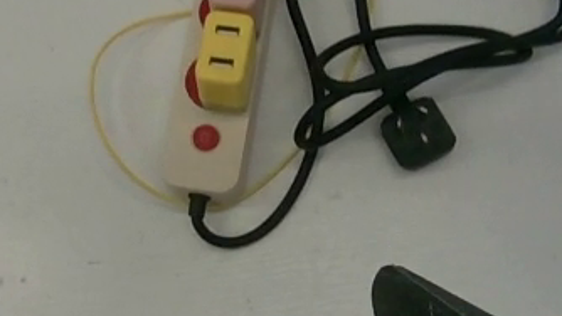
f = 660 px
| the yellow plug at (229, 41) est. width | 3 centimeters |
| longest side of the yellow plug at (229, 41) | 5 centimeters |
